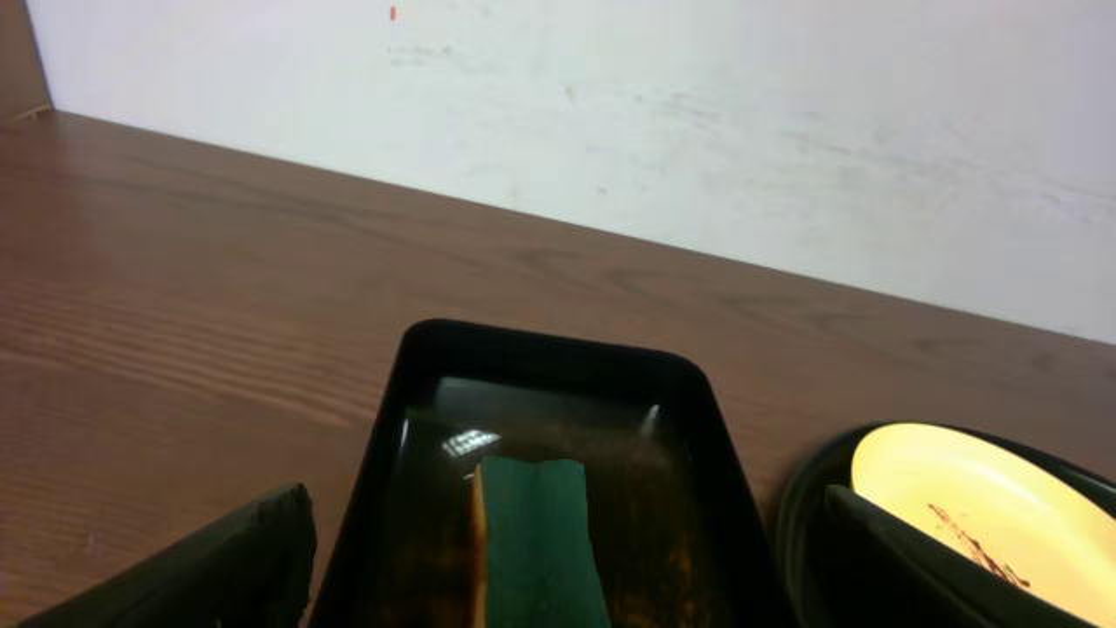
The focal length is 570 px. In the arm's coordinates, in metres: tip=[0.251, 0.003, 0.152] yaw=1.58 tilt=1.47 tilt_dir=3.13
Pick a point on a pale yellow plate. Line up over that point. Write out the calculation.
Pale yellow plate: pixel (977, 498)
Where the gripper would land: below the picture
Gap right in the picture ≈ 0.304 m
Gap up in the picture ≈ 0.180 m
Picture right, in the arm's axes = (cos(yaw), sin(yaw)) = (cos(1.58), sin(1.58)) = (-0.009, 1.000)
Picture up, in the arm's axes = (-sin(yaw), cos(yaw)) = (-1.000, -0.009)
Move = gap right * picture right + gap up * picture up = 0.304 * (-0.009, 1.000) + 0.180 * (-1.000, -0.009) = (-0.183, 0.302) m
Goal = tip + move = (0.251, 0.003) + (-0.183, 0.302) = (0.068, 0.305) m
Distance to move = sqrt((-0.183)^2 + 0.302^2) = 0.353 m
Already lined up (within 0.02 m)? 0.353 >= 0.02, so no
